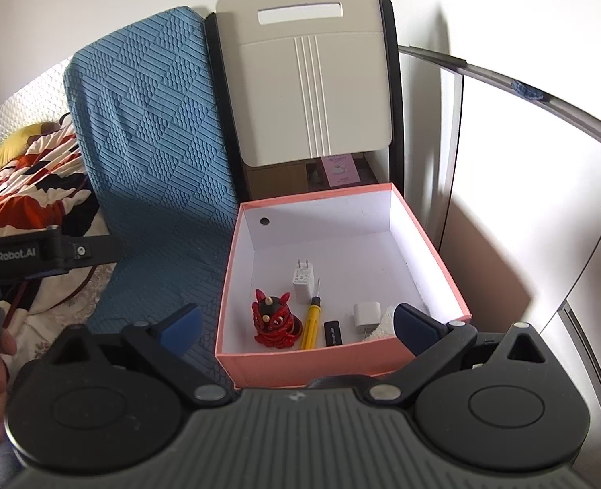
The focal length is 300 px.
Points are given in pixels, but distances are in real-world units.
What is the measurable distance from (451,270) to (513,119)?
0.402 meters

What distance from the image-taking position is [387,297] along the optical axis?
494 millimetres

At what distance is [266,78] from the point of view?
1.537 ft

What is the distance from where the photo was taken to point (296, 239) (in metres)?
0.632

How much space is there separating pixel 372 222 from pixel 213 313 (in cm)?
37.0

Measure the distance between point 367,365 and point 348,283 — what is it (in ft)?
0.743

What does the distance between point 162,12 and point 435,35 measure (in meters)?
0.589

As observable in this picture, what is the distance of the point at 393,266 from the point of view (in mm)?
549

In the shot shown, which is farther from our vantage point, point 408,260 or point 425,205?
point 425,205

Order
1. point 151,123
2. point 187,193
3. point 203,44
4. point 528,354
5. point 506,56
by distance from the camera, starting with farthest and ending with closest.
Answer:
point 187,193 > point 151,123 > point 203,44 > point 506,56 > point 528,354

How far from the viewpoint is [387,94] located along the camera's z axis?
502mm

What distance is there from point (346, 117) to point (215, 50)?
0.273 meters

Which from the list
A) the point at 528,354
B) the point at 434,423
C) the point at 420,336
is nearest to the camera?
the point at 434,423

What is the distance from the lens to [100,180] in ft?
1.835

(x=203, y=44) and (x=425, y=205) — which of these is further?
(x=425, y=205)

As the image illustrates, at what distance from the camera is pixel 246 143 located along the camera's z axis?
531 millimetres

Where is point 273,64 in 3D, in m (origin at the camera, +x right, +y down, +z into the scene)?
(-0.047, -0.317, 0.457)

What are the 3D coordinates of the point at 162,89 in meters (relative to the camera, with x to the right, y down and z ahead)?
(-0.264, -0.293, 0.468)

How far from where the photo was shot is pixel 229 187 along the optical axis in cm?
57.6

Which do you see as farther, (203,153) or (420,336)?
(203,153)

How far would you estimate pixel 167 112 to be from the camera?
49.3 cm

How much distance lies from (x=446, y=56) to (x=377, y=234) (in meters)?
0.431

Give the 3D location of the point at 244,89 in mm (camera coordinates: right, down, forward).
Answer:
(-100, -276, 476)
